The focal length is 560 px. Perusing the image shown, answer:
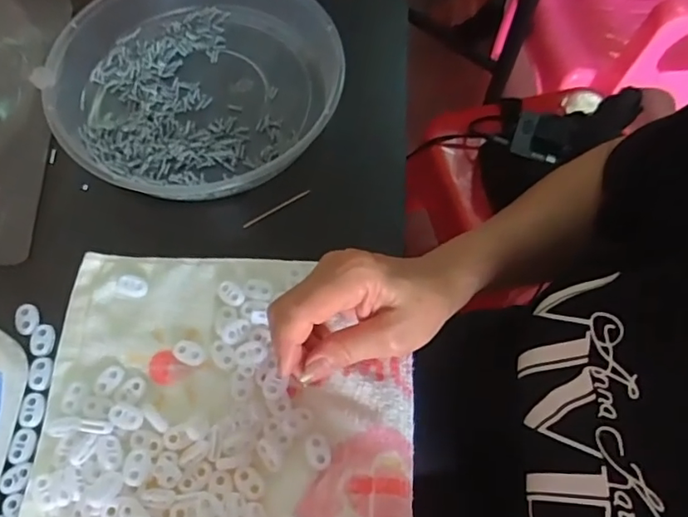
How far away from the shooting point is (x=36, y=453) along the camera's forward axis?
344 mm

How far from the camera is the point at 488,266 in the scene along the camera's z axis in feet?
1.245

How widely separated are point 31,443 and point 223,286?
0.160 m

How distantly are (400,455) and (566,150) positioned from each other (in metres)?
0.537

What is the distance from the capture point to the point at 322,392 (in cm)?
36.7

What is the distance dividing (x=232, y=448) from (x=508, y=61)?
46.07 inches

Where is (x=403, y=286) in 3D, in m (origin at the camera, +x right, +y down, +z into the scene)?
(0.035, 0.016, 0.327)

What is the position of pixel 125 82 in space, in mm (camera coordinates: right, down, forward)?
(-188, -151, 478)

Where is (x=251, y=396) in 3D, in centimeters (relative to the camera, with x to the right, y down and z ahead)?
(-6.1, 9.0, 36.0)

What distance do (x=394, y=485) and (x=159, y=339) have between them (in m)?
0.183

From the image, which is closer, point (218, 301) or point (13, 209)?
point (218, 301)

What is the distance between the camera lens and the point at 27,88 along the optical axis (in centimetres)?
47.1

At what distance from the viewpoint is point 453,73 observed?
1.290 m

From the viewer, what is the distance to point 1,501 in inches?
13.10

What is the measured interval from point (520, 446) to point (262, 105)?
38.2 cm

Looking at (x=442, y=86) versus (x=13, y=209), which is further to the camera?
(x=442, y=86)

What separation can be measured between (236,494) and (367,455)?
85 millimetres

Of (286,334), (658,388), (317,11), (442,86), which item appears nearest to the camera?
(286,334)

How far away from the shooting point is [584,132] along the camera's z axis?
0.747 m

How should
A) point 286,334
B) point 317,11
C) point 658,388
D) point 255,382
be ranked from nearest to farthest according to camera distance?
point 286,334 < point 255,382 < point 658,388 < point 317,11

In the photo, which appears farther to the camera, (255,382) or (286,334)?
(255,382)

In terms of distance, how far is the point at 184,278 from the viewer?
1.314 feet

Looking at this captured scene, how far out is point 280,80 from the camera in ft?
1.597
